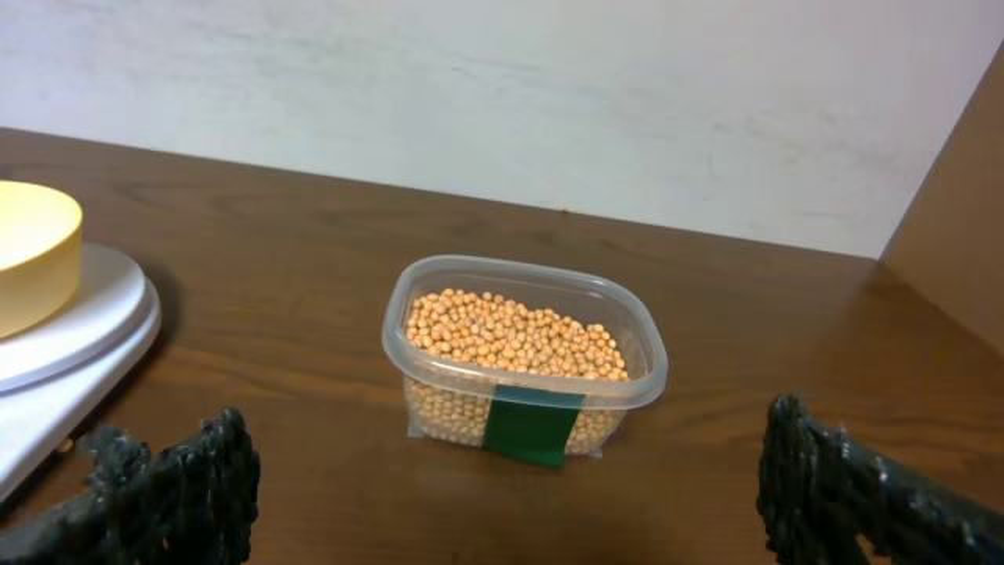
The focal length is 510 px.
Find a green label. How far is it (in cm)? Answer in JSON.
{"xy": [527, 429], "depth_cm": 27.5}
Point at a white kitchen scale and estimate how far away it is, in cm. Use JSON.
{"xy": [68, 358], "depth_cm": 26.3}
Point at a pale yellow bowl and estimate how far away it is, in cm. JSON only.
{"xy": [40, 212], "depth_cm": 29.5}
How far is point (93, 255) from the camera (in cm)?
33.4
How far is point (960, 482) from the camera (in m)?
0.331
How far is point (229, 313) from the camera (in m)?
0.367
